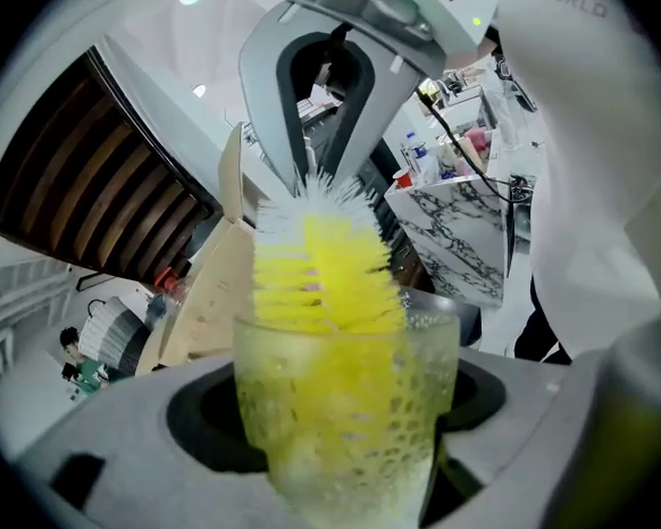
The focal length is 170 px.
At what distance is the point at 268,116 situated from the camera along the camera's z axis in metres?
0.07

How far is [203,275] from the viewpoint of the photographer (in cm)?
39.5

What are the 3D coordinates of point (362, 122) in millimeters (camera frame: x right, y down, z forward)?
(17, -77, 76)

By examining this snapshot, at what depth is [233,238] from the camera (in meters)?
0.42

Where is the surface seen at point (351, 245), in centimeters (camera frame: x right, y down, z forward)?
(0.9, -0.8, 7.6)

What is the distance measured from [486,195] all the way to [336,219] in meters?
0.61

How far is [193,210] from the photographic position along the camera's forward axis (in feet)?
5.54

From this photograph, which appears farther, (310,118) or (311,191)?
(310,118)

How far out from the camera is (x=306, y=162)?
0.08 metres

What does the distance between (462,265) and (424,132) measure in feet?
2.82

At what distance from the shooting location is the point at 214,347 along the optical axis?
456 millimetres

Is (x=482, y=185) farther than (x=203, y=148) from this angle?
No

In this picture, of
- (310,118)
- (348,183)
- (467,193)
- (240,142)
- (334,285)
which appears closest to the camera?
(334,285)

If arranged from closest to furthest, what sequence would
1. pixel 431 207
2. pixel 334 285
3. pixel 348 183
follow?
pixel 334 285 < pixel 348 183 < pixel 431 207

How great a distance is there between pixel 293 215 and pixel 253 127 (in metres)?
0.05

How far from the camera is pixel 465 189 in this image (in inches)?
17.09

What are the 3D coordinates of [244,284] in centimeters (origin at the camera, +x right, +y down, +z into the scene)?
(-24.6, 5.7, 46.4)

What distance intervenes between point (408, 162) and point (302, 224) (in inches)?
33.99

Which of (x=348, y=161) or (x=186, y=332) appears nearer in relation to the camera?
(x=348, y=161)

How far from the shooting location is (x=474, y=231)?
20.67 inches

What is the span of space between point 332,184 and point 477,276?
0.92m

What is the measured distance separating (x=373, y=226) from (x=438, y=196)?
623 millimetres

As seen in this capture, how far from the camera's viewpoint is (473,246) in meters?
0.58
